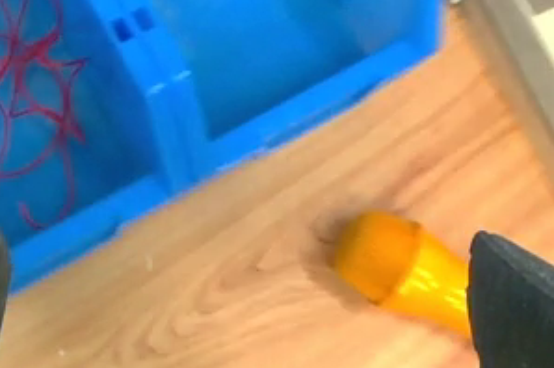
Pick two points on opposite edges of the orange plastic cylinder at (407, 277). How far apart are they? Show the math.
Real size ≈ 4.4 cm
Endpoints: (395, 310), (426, 231)
Apparent size = √((426 − 395)² + (310 − 231)²) = 85 px
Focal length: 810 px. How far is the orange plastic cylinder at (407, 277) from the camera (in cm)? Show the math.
Distance = focal length × real size ÷ apparent size = 810 × 4.4 ÷ 85 = 41.9 cm
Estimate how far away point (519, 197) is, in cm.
47.7
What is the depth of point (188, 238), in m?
0.44
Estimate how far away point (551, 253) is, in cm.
47.2
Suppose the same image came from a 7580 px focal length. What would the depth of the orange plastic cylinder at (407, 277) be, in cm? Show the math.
Distance = focal length × real size ÷ apparent size = 7580 × 4.4 ÷ 85 = 392.4 cm
